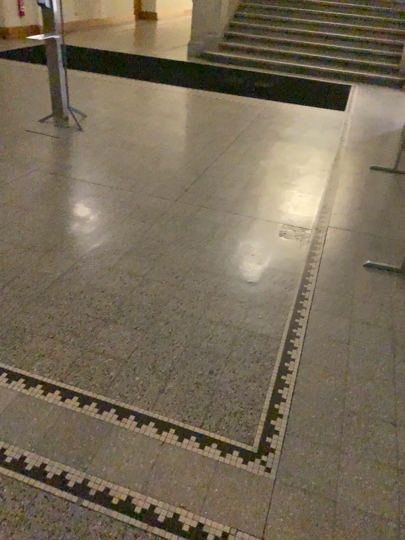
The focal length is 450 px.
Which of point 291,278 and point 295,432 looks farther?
point 291,278

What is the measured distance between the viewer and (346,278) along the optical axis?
259 centimetres

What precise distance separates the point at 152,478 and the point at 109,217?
1.89 m

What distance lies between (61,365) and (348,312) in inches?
56.4

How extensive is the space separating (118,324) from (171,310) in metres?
0.28

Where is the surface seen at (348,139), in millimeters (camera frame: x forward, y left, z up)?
(4918, -1612, 1376)

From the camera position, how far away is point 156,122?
16.2ft

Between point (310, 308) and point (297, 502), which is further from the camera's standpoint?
point (310, 308)

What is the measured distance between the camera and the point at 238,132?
4.86m

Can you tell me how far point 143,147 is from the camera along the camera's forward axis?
4207 millimetres

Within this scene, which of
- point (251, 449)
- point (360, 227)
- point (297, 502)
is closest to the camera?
point (297, 502)

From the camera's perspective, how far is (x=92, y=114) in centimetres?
498

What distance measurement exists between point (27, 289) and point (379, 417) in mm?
1741

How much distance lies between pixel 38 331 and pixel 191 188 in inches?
73.3

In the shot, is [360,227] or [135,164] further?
[135,164]

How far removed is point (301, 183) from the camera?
12.3ft

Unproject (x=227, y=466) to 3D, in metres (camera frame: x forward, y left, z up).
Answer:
(1.52, -0.09, -0.69)

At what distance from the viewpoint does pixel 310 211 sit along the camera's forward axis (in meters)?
3.31

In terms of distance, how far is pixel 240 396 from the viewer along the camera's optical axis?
1.79 metres

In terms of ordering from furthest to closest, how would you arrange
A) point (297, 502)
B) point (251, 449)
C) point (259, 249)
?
1. point (259, 249)
2. point (251, 449)
3. point (297, 502)

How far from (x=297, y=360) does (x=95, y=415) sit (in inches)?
35.5

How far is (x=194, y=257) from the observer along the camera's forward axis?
266cm

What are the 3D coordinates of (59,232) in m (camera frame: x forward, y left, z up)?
(2.78, 0.89, 0.20)
